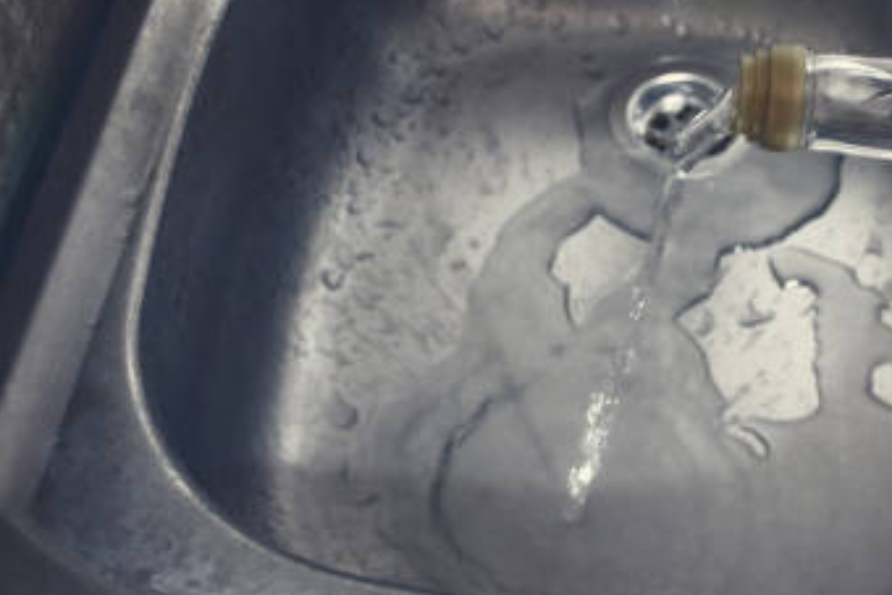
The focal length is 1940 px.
<question>I need to know which is nearer the camera, the bottle cap at <772, 98> or the sink basin.</question>
<answer>bottle cap</answer>
<question>Is the point at <119, 328> nearer to the camera than the point at <541, 381>, or the other way round?</question>
<answer>point at <119, 328></answer>
<question>Determine whether the point at <880, 386> is positioned at a distance of less than 60 in from the camera. (yes/no)</question>
<answer>Yes.</answer>
<question>distance camera the point at <300, 454>
I need it in inches.</question>
<answer>27.5</answer>
